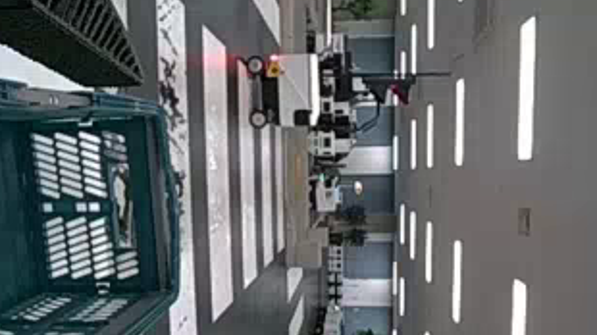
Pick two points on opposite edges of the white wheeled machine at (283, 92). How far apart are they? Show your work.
True span ≈ 71.8 cm
Opposite edges: (282, 54), (285, 125)
Span in the image = √((285 - 282)² + (125 - 54)²) = 71 px
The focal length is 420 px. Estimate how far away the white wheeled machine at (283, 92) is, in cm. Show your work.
Depth = focal length × true span / span in the image = 420 × 71.8 / 71 = 424.7 cm
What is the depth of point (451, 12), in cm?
664.5
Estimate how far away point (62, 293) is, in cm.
44.3
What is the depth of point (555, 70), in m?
3.341
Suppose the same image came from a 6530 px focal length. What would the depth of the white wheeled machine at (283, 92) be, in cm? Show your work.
Depth = focal length × true span / span in the image = 6530 × 71.8 / 71 = 6603.6 cm
